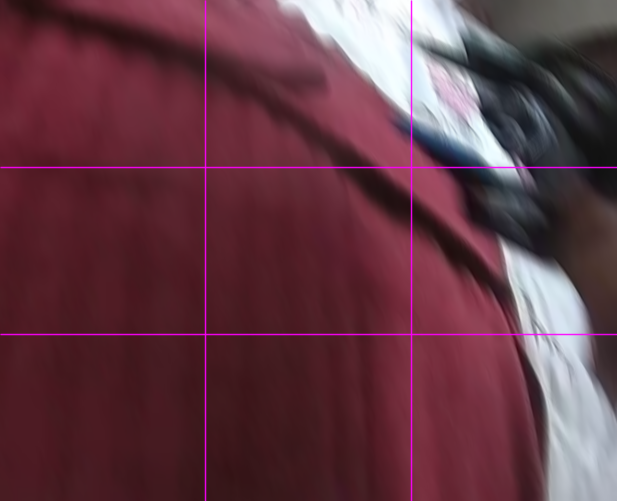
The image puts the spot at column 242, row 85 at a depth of 0.253 m.
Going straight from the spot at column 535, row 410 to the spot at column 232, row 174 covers 0.305 m.
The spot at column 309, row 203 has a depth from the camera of 0.236 m.
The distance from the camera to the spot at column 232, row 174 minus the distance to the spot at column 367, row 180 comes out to -0.102 m.
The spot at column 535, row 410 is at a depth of 0.362 m.
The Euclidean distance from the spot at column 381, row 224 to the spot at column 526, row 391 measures 0.179 m.
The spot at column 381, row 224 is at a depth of 0.284 m.
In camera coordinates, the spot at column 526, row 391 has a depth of 0.347 m.
